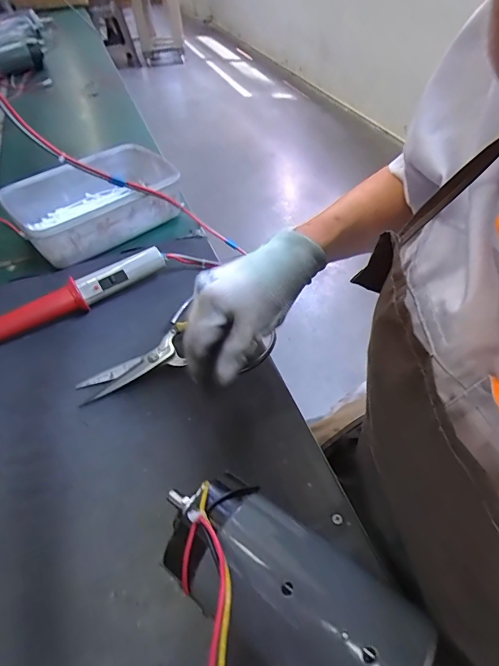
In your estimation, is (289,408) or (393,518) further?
(289,408)

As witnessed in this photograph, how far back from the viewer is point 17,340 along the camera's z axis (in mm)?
464

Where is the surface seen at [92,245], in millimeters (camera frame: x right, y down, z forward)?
(-216, -122, 549)

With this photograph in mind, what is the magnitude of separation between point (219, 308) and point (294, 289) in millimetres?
64

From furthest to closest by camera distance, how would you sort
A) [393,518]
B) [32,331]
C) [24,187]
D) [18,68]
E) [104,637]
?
[18,68] → [24,187] → [32,331] → [104,637] → [393,518]

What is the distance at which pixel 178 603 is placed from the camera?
285 mm

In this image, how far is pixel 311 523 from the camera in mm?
316

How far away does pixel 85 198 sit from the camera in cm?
64.9

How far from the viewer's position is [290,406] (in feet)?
1.248

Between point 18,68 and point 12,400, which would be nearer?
point 12,400

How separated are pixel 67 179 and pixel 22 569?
535 mm

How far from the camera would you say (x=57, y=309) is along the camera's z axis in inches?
18.50

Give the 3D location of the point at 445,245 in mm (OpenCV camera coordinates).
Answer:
(102, -46, 200)

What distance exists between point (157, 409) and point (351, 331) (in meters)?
1.002

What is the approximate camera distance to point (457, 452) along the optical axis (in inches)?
5.96

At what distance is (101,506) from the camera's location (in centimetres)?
33.5

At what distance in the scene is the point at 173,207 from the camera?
1.945 feet

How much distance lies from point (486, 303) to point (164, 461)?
29.0 cm

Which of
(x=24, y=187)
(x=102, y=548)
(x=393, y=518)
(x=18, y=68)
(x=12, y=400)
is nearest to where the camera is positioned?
(x=393, y=518)

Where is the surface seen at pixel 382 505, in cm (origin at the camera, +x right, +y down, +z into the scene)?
(8.7, 11.3, 25.8)

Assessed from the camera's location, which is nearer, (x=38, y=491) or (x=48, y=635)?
(x=48, y=635)

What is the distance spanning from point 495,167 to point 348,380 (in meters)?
1.198

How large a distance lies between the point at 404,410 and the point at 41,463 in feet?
1.057
